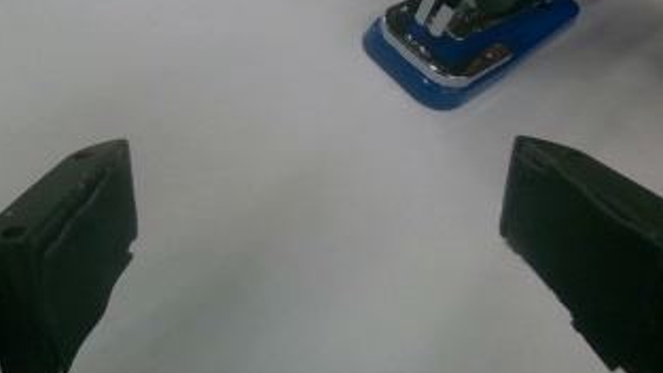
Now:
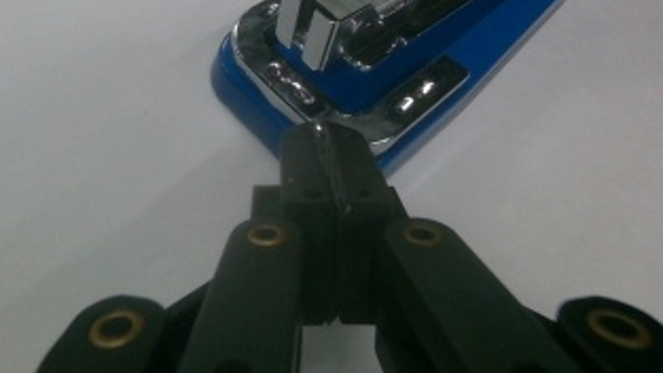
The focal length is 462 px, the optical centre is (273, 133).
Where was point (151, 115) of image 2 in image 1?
[331, 59]
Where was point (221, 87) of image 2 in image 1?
[370, 49]
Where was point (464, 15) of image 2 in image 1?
[510, 24]
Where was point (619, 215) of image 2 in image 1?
[594, 141]
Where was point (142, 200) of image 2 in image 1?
[334, 98]
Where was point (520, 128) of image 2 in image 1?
[538, 92]
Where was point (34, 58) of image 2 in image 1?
[263, 23]
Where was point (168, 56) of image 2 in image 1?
[336, 31]
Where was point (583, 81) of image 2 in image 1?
[579, 73]
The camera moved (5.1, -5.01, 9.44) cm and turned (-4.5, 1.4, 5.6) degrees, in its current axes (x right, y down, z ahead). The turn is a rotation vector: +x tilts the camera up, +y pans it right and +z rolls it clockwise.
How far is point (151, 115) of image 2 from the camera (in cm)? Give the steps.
Same point in image 1: (331, 59)
Lens distortion: small
With the camera's turn undone = (331, 59) rotated by (4.5, -1.4, -5.6) degrees = (311, 17)
Shift in x = 311 − 151 = 160 px
Pixels from centre = 311 − 273 = 38 px
Depth = (focal length × move right − pixels from centre × move ahead) / shift = (462 × 5.1 − 38 × 9.44) / 160 = (2356.2 − 358.72) / 160 = 1997.48 / 160 = 12.5 cm
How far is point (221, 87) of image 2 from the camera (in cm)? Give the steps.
Same point in image 1: (370, 49)
Lens distortion: small
With the camera's turn undone = (370, 49) rotated by (4.5, -1.4, -5.6) degrees = (349, 3)
Shift in x = 349 − 221 = 128 px
Pixels from centre = 349 − 273 = 76 px
Depth = (focal length × move right − pixels from centre × move ahead) / shift = (462 × 5.1 − 76 × 9.44) / 128 = (2356.2 − 717.44) / 128 = 1638.76 / 128 = 12.8 cm
